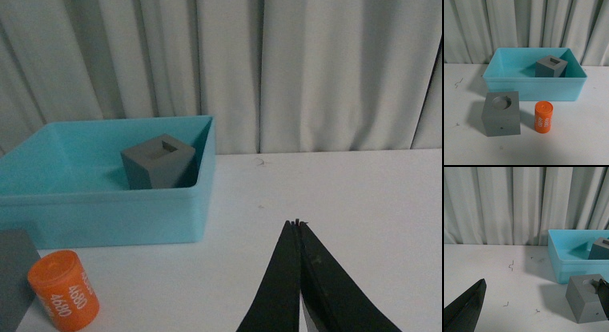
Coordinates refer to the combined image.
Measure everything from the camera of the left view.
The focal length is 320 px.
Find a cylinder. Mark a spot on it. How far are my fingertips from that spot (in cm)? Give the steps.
Where the fingertips would meet: at (282, 228), depth ≈ 10.0 cm
Cylinder: at (65, 290), depth ≈ 32.3 cm
Forward = object depth − fingertip depth = 32.3 − 10.0 = 22.3 cm
Right of the fingertips ≈ -20.4 cm
Down from the fingertips ≈ 11.5 cm
Total distance = √(forward² + right² + down²) = √(22.3² + (-20.4)² + 11.5²) = 32.3 cm
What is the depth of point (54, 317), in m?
0.34
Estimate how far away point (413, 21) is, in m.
0.53
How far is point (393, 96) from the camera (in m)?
0.61
